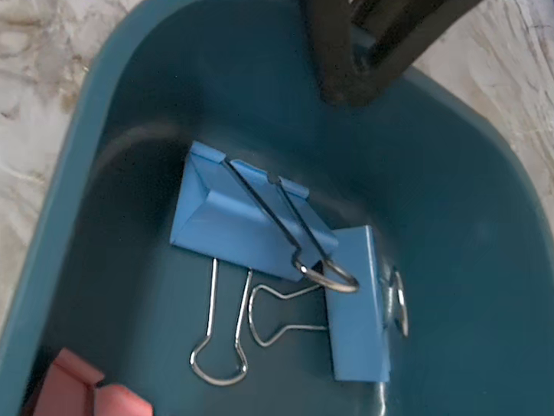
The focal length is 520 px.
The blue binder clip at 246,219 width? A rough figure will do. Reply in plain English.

Looks like 3 centimeters.

